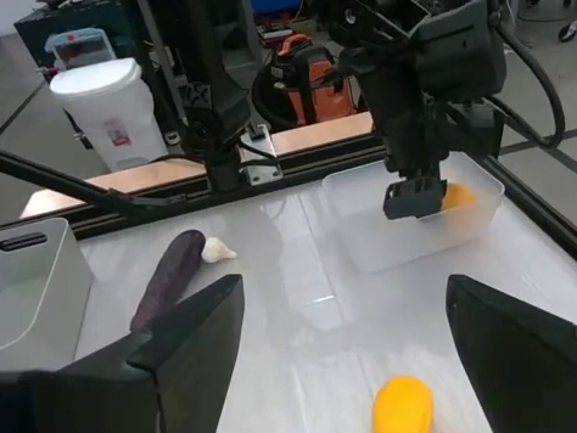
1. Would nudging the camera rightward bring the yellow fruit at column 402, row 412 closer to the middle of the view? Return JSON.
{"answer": "yes"}
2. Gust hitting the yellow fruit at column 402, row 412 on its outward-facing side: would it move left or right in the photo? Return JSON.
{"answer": "left"}
